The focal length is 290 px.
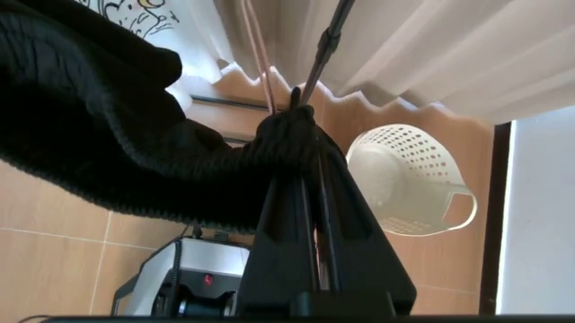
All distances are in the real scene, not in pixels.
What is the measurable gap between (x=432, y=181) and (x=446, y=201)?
12.3cm

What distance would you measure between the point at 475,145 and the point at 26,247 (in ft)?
6.638

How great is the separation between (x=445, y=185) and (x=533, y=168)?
414 mm

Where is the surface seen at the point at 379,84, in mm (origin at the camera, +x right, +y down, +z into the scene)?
(383, -292, 1161)

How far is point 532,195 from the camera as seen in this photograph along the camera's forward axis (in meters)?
1.118

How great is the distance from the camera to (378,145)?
127.9 centimetres

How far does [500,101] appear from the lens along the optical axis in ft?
3.833

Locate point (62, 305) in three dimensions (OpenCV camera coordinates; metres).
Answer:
(-0.896, 0.602, 1.167)

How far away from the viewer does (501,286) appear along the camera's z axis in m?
1.166

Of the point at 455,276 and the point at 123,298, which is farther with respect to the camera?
the point at 455,276

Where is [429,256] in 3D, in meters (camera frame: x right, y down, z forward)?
(0.646, 0.435, 1.273)

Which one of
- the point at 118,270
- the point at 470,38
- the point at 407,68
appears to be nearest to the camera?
the point at 470,38

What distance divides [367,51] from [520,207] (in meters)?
0.915

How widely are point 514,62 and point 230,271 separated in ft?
3.618

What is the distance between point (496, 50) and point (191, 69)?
0.877m

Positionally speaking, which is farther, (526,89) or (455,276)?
(455,276)

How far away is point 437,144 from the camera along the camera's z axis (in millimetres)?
1035

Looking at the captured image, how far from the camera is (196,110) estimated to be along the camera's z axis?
1.276 m

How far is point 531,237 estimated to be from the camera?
1.089m

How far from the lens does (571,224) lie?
0.963m

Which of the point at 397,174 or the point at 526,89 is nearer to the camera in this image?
the point at 526,89

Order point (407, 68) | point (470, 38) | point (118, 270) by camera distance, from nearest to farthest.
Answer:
1. point (470, 38)
2. point (407, 68)
3. point (118, 270)

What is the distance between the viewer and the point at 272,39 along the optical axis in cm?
104.8
